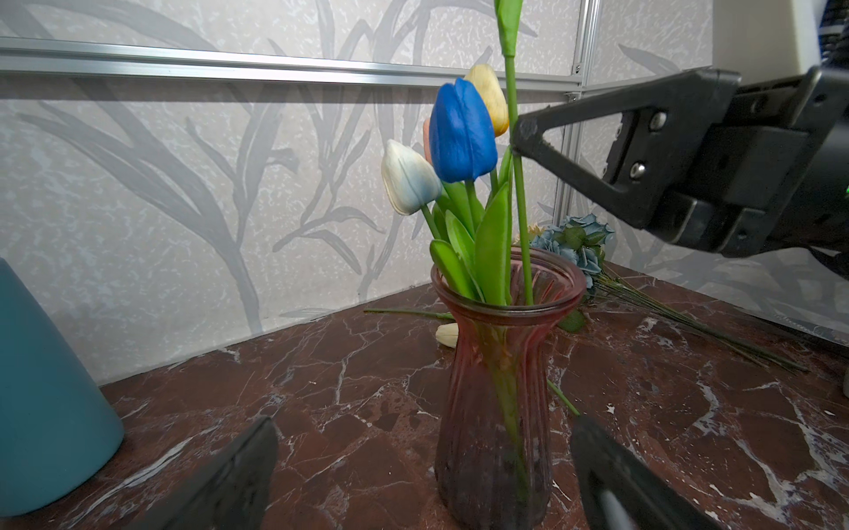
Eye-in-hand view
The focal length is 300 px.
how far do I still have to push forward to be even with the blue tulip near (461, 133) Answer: 7.5cm.
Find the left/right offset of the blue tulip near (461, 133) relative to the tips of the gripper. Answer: 1.6cm right.
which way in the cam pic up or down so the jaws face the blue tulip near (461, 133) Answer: Up.
